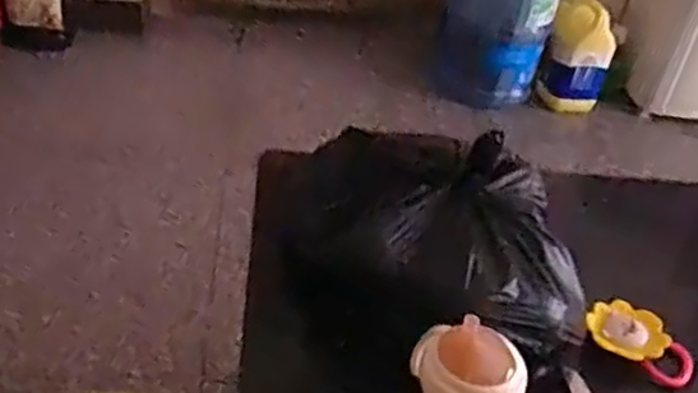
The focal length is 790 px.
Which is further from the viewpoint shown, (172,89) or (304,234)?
(172,89)

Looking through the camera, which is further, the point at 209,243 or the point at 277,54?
the point at 277,54

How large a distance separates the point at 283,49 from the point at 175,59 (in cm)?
28.4

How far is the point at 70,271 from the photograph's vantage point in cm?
137.6

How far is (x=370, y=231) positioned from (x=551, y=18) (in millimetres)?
1385

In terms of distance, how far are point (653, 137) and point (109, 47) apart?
1454 millimetres

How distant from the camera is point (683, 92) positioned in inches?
83.40

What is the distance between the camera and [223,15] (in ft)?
7.024

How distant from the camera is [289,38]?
7.034 feet

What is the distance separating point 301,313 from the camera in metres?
0.818

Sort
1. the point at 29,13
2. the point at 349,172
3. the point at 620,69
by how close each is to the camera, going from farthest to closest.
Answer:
1. the point at 620,69
2. the point at 29,13
3. the point at 349,172

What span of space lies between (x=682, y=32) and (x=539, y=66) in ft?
1.205

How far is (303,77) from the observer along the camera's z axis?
6.864 feet

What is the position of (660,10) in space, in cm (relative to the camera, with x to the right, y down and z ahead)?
(81.3, -48.3, 208.7)

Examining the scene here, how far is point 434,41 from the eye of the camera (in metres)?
2.104

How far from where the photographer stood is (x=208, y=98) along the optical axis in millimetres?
2012

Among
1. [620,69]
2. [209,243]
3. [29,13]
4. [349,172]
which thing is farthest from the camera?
[620,69]

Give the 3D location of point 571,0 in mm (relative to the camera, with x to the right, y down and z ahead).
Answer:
(572, -503, 2063)

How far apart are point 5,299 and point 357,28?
1211mm

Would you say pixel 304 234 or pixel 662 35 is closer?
pixel 304 234

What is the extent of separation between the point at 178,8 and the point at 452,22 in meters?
0.722

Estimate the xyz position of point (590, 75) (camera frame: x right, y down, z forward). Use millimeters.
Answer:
(626, -312, 2067)

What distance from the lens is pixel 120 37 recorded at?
2083mm
